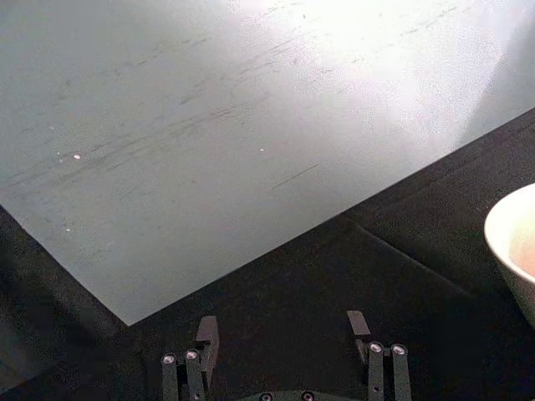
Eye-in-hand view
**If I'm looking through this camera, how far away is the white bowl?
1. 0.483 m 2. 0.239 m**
2

